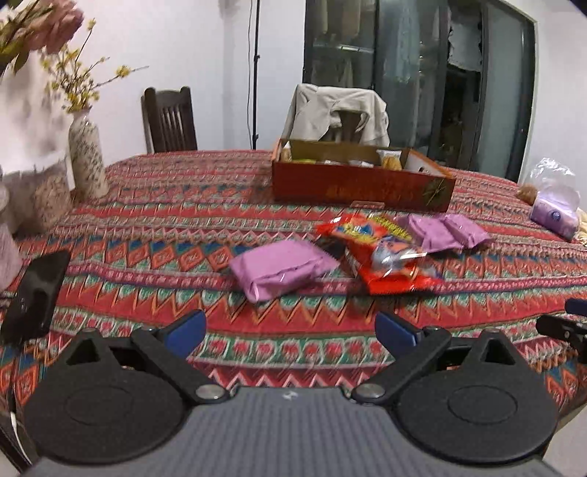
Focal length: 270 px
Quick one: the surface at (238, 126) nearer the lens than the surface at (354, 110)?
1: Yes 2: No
2
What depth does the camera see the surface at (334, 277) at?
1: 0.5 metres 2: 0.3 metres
2
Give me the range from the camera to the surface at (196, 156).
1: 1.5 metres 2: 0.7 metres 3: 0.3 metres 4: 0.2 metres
2
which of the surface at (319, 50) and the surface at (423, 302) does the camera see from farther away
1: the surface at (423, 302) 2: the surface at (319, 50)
2
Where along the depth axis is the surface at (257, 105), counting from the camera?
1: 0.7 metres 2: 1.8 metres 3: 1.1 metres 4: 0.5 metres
2
